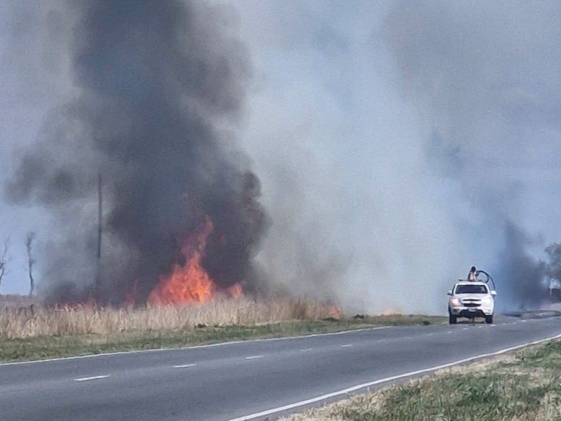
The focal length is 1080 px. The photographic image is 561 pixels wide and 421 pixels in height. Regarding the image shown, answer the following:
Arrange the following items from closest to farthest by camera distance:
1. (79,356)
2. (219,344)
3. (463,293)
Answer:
(79,356), (219,344), (463,293)

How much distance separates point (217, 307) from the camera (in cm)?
3808

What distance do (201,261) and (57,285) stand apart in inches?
263

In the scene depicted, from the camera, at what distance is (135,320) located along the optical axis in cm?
3272

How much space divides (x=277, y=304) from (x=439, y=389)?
2753 centimetres

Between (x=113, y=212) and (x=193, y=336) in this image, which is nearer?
(x=193, y=336)

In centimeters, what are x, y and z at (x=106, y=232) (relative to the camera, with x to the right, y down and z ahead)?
(-808, 101, 5052)

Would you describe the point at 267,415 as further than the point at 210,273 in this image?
No

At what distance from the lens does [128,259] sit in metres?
50.1

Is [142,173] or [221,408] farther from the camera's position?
[142,173]

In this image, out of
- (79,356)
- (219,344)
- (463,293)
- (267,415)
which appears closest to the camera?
(267,415)

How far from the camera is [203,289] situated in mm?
48047

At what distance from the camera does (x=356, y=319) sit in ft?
148

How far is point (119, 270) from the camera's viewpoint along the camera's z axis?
49689mm

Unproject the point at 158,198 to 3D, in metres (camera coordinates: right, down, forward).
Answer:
(-5.62, -0.57, 49.87)

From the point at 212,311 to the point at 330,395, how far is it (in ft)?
72.9

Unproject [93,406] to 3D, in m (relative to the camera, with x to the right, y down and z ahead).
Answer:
(-2.27, 2.38, 13.23)

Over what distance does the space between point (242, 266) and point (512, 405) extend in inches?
1582

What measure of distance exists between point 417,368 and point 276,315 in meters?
20.9

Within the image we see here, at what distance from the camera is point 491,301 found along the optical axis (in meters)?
42.9

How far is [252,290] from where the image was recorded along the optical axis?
179 ft

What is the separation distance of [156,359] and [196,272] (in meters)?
26.9

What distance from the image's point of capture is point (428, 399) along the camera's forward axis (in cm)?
1332
